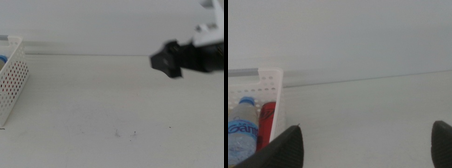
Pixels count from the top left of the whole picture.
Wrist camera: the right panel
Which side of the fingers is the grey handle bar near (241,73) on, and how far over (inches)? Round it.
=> left: 10
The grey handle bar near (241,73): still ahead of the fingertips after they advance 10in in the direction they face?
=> yes
